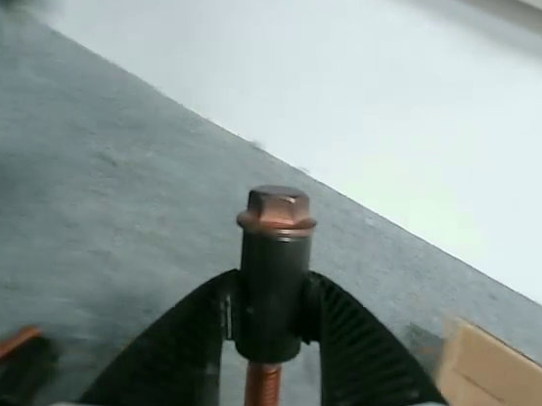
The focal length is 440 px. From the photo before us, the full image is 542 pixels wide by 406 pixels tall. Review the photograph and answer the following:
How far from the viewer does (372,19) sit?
0.412 m

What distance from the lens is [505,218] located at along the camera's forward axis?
0.416m

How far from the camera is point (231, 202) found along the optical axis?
399mm

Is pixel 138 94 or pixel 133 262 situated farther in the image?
pixel 138 94

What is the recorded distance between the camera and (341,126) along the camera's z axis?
0.461 m

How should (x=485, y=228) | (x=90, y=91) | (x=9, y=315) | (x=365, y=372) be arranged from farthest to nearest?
(x=90, y=91) → (x=485, y=228) → (x=9, y=315) → (x=365, y=372)

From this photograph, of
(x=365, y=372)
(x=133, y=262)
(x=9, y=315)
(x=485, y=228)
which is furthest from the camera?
(x=485, y=228)

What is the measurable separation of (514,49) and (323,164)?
0.211m

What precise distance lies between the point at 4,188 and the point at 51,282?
0.098 metres

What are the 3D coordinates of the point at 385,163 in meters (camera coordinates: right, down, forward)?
(0.119, -0.041, 0.452)

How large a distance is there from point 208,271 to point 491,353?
0.199m

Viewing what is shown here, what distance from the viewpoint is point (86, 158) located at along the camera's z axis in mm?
381

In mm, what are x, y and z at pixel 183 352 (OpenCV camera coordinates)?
(-18, 31, 92)

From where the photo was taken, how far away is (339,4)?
42.1cm

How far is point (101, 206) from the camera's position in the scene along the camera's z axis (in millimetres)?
335

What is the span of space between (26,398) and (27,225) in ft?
0.429

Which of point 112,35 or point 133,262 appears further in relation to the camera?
point 112,35

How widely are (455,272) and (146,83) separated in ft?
1.361

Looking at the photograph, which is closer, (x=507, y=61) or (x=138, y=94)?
(x=507, y=61)

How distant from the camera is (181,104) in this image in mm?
537

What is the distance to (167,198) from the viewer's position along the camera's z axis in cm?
37.1

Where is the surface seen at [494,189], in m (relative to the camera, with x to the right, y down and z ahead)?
(0.214, -0.013, 0.412)

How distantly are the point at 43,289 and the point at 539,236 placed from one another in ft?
1.349
